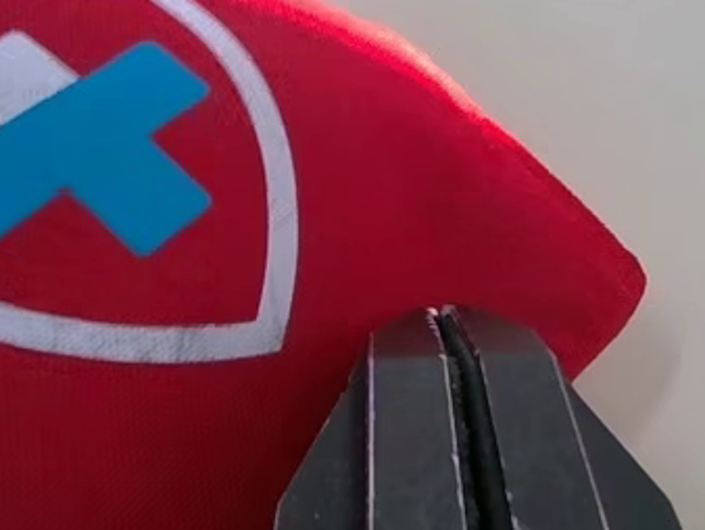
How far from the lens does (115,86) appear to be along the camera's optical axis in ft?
0.371

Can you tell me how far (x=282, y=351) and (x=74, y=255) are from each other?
0.028m

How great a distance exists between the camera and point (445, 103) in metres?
0.121

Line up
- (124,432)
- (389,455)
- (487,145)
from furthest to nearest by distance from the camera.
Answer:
(487,145), (124,432), (389,455)

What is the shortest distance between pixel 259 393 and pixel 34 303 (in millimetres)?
29

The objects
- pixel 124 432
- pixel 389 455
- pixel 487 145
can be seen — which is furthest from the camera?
pixel 487 145

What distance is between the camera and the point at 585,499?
60mm

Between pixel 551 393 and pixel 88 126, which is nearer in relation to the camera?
pixel 551 393

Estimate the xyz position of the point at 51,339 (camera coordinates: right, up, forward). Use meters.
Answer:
(-0.035, -0.009, 0.093)

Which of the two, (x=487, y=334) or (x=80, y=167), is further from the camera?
(x=80, y=167)

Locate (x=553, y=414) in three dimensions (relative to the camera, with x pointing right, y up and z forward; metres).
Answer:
(0.017, -0.012, 0.067)

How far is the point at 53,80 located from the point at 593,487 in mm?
90

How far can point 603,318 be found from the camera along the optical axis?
0.366ft

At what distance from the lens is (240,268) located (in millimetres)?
101

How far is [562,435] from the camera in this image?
65 millimetres

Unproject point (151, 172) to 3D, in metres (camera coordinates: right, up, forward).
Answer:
(-0.026, 0.012, 0.107)

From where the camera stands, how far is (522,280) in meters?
0.110

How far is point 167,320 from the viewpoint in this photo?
0.317 feet

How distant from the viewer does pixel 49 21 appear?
0.388 ft

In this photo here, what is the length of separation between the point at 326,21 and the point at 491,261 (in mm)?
45

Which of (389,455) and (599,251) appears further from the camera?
(599,251)
